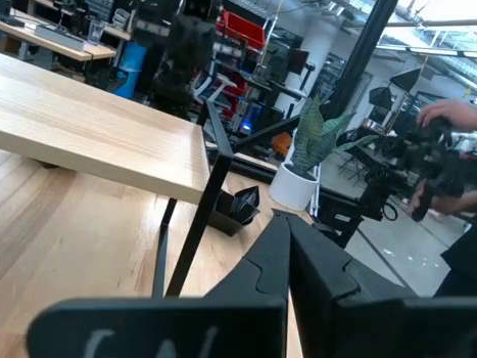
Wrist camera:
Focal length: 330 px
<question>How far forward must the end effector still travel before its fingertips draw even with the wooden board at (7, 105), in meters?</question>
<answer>0.139 m.</answer>
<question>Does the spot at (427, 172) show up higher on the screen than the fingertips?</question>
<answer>Yes.</answer>
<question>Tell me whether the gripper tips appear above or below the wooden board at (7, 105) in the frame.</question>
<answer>Below.</answer>
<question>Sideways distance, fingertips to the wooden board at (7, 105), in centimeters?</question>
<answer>19.0 cm left.</answer>
